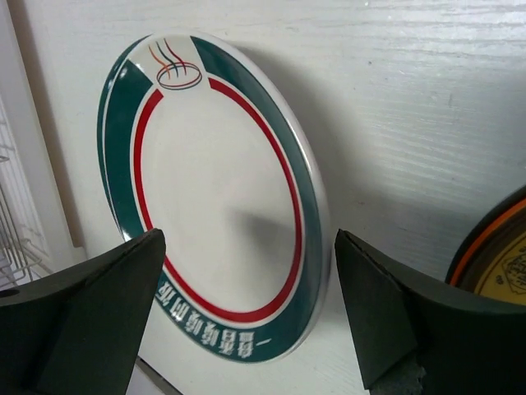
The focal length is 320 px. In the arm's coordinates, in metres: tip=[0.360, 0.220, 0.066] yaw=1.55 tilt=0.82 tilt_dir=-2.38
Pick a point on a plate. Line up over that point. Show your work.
Plate: pixel (207, 162)
Spot straight below the gripper: (292, 214)
Offset right in the image: about -0.069 m
Offset up in the image: about 0.020 m
Image right, in the arm's axes = (cos(yaw), sin(yaw)) = (cos(1.55), sin(1.55)) = (0.021, 1.000)
Image up, in the arm's axes = (-sin(yaw), cos(yaw)) = (-1.000, 0.021)
Move = offset right * image right + offset up * image up = -0.069 * (0.021, 1.000) + 0.020 * (-1.000, 0.021) = (-0.021, -0.069) m
New position = tip + move = (0.360, 0.220) + (-0.021, -0.069) = (0.339, 0.151) m
Length of the move = sqrt((-0.021)^2 + (-0.069)^2) = 0.072 m
Lined up already (within 0.02 m)? 0.072 >= 0.02, so no
